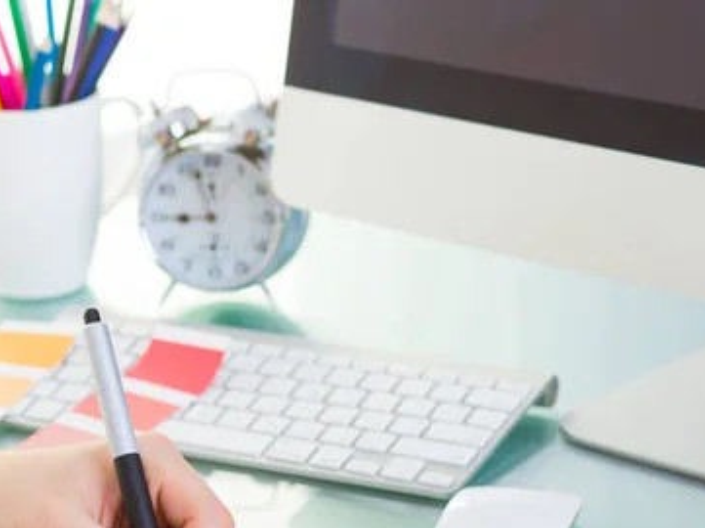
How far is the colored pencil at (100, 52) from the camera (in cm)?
109.7
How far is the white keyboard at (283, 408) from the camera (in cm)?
91.8
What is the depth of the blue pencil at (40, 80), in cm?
109.5
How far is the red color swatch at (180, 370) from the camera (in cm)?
99.6
